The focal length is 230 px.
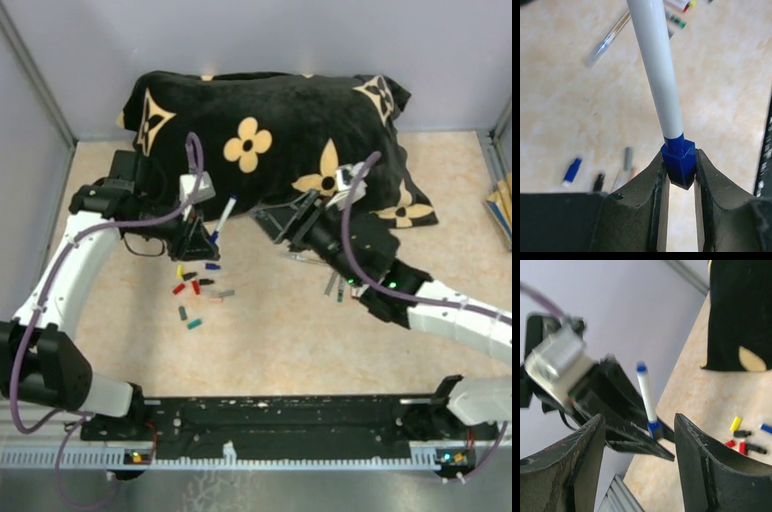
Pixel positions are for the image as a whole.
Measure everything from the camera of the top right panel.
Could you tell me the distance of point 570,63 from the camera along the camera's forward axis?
361mm

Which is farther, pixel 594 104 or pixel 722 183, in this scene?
pixel 594 104

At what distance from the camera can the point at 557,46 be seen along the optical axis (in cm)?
36.1

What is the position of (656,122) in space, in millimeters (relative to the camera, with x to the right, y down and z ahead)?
(18, -5, 367)

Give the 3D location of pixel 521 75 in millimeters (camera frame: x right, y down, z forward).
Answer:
(-172, -71, 348)

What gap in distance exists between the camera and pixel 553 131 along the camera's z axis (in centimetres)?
34.4

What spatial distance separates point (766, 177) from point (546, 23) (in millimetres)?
439

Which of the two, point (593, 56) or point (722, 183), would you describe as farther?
point (593, 56)

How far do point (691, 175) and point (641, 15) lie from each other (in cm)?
8.2

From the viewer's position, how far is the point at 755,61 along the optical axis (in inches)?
16.26

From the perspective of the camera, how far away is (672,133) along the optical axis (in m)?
0.093

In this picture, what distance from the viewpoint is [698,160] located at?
0.399ft

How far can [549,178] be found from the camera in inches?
13.15

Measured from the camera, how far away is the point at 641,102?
36.8 cm

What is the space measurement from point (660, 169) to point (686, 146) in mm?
16

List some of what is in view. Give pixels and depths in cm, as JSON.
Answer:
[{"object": "pen", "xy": [658, 69], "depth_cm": 7.2}]

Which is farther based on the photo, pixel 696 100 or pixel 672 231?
pixel 696 100

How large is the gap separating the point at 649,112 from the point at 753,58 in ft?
0.770
